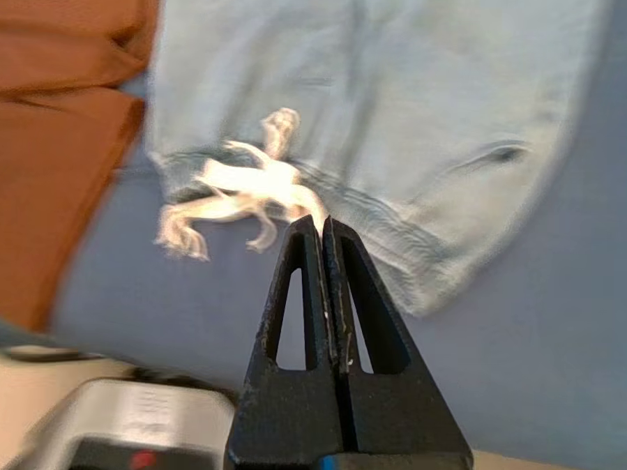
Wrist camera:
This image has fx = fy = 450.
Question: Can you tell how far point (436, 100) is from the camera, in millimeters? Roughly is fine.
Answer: Around 444 millimeters.

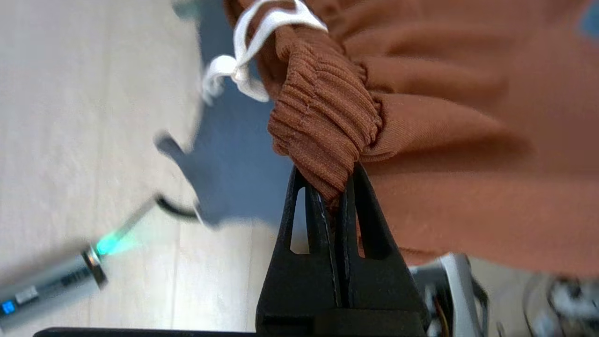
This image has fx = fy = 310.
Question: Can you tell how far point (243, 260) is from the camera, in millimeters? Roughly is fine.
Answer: Around 867 millimeters.

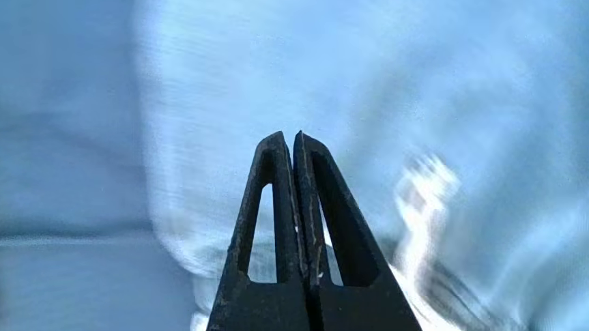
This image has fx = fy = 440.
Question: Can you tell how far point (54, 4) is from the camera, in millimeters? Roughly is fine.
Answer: Around 240 millimeters.

